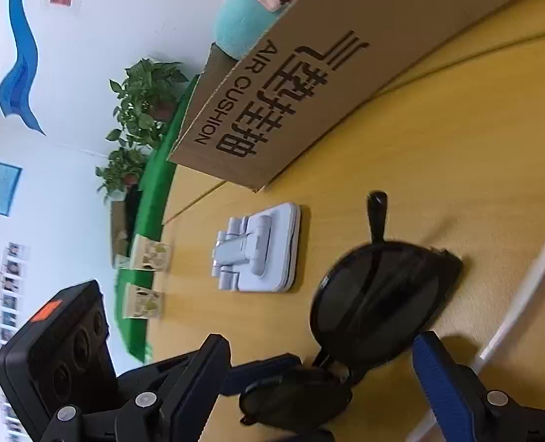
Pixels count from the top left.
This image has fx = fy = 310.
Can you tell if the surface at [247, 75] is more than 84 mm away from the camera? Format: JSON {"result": true}
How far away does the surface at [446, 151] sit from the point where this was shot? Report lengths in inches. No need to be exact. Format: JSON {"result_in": 5}
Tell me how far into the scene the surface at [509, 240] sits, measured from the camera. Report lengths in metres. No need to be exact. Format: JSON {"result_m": 0.08}
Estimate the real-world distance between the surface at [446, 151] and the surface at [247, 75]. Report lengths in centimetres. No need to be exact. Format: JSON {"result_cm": 11}
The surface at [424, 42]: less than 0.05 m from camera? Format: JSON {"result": false}
